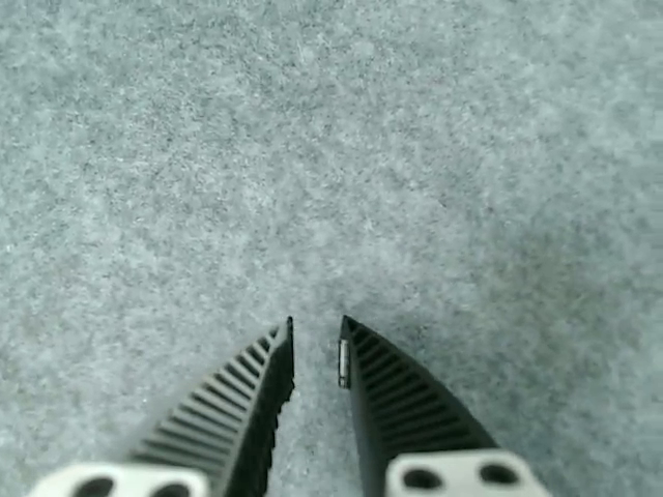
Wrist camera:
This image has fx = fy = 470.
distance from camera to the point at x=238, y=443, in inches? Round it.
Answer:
3
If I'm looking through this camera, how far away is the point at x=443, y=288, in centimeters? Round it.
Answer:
16
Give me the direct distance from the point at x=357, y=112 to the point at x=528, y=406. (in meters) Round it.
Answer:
0.12
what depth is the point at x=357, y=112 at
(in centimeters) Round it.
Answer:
17
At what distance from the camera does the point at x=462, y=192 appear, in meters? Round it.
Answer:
0.17
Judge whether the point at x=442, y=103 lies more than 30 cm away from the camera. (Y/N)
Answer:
N
